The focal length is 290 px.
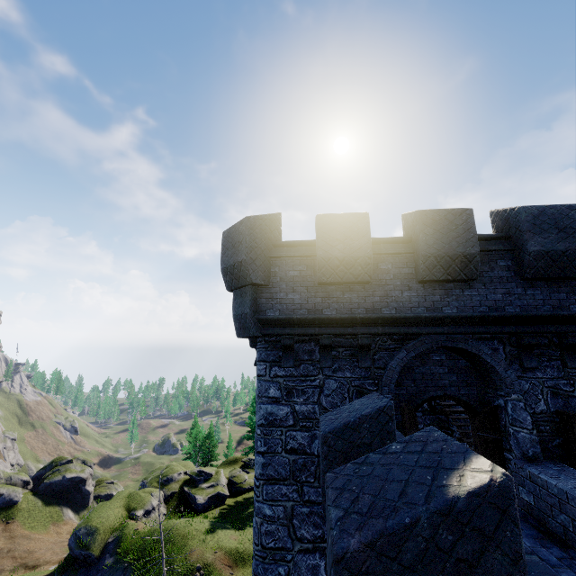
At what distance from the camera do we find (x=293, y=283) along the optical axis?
771 cm

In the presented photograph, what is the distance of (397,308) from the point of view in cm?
734

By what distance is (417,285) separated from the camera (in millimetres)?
7422

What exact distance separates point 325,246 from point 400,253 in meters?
2.02

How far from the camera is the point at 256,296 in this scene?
768cm

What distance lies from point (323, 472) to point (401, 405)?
381 cm

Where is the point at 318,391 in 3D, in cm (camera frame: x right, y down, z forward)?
(79, 271, 750)

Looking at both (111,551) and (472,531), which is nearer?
(472,531)

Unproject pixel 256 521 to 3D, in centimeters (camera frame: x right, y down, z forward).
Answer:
(-78, 574, 707)

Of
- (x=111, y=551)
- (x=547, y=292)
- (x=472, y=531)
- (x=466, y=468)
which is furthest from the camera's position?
(x=111, y=551)

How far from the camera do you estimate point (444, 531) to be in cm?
191

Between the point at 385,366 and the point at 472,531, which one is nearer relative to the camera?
the point at 472,531

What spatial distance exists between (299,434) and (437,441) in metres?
5.15

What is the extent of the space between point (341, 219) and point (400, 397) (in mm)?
5316

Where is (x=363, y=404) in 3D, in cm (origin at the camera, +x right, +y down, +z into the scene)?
(144, 223, 550)

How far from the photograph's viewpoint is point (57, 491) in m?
33.6

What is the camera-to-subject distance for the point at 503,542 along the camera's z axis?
1.87 m

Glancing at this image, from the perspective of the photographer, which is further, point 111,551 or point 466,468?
point 111,551

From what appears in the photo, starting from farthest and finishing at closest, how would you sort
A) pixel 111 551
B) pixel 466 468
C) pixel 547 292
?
pixel 111 551 > pixel 547 292 > pixel 466 468

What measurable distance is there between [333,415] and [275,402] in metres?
2.26

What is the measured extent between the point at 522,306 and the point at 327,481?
6.90 metres

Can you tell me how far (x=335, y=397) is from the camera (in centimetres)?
744

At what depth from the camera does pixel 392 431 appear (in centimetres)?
477
